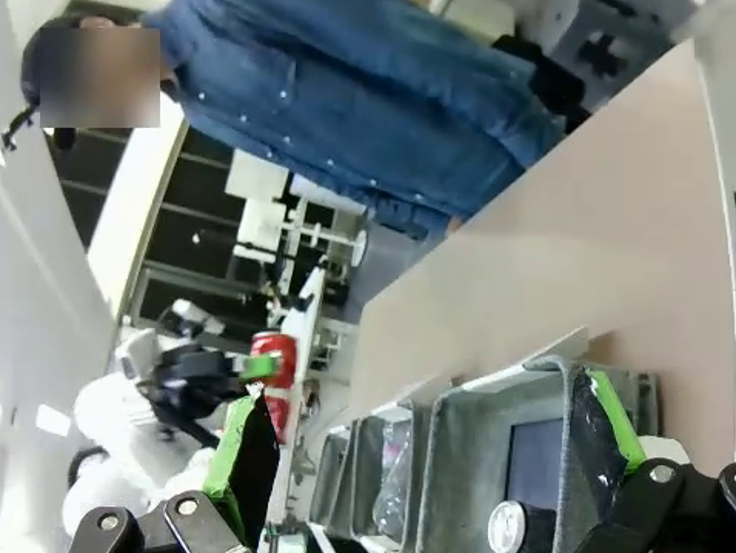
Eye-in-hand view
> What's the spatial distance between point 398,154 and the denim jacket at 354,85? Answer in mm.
138 millimeters
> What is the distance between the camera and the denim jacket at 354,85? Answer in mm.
The denim jacket at 354,85 sits about 869 millimeters away.
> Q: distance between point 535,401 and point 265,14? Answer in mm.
683 millimeters or so.
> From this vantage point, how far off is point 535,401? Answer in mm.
Somewhere near 560 millimeters.
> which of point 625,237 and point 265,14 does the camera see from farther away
Point 265,14 is further.
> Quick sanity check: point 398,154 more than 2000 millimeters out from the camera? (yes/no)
No
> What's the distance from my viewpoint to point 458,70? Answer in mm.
It's 841 millimeters away.
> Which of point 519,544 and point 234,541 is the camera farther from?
That would be point 519,544.
